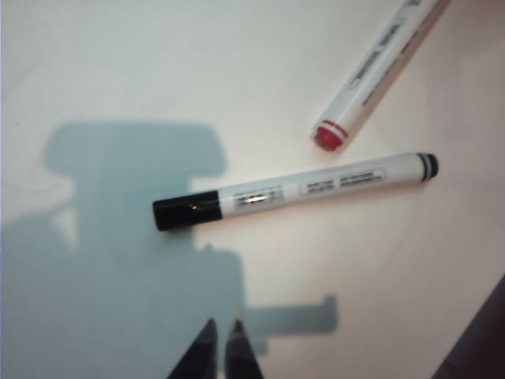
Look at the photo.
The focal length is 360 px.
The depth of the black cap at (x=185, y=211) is 16.9 centimeters.
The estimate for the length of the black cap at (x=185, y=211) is 3.0 centimeters.
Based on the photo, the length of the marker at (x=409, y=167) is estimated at 14.3 centimeters.
